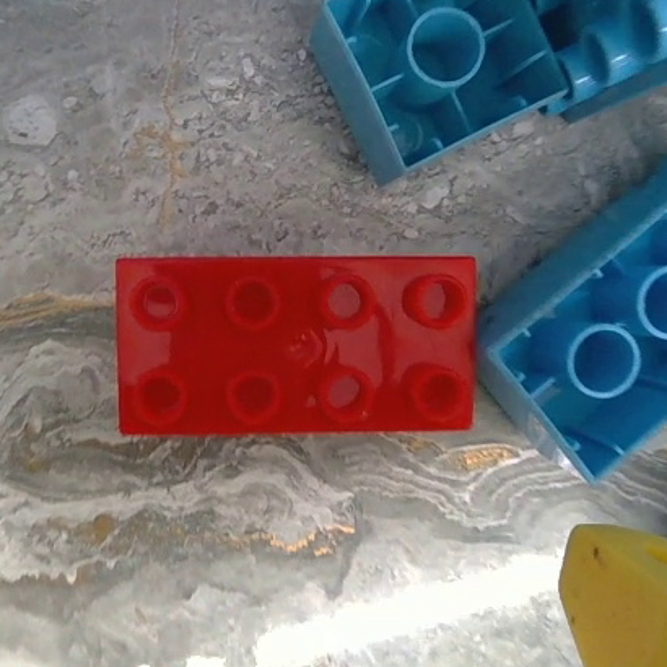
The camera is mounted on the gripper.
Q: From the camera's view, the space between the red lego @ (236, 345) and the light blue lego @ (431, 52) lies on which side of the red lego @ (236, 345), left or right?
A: right
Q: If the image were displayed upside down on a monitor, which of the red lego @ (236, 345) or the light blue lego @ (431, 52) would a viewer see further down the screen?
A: the light blue lego
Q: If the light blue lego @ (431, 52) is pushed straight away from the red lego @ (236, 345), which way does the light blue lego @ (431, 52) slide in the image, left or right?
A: right
